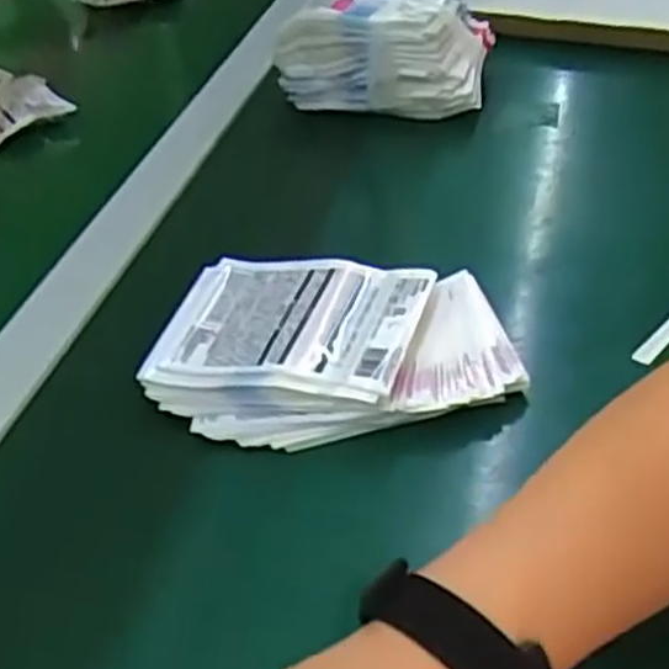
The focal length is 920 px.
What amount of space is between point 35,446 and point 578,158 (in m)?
0.508

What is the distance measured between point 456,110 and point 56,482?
17.09 inches

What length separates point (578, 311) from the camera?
1.882 ft

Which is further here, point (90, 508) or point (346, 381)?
point (90, 508)

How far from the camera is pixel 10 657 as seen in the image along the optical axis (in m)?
0.607

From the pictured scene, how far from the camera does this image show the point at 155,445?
0.570m

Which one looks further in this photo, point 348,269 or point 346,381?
point 348,269

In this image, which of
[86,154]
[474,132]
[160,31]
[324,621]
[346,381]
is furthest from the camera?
[160,31]

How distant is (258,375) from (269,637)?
213 millimetres

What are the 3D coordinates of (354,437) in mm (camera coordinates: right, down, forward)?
(11, 57, 508)

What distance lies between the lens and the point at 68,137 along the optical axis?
86.6cm

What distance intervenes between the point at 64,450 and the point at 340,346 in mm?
195

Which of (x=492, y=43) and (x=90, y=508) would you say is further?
(x=492, y=43)

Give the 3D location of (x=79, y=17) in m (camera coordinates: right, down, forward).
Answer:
(-0.367, -0.456, 1.350)

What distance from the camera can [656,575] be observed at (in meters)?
0.341

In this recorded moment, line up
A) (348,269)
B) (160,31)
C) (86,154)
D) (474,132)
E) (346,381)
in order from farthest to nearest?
(160,31)
(86,154)
(474,132)
(348,269)
(346,381)

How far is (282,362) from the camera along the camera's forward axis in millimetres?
498

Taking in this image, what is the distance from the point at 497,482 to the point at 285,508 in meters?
0.165

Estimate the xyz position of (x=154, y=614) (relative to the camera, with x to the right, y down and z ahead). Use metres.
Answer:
(-0.119, 0.186, 0.612)

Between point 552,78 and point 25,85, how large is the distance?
488 mm

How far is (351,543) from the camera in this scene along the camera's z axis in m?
0.586

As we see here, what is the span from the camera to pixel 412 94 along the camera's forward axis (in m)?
0.764

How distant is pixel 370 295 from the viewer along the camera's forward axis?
53.4 cm
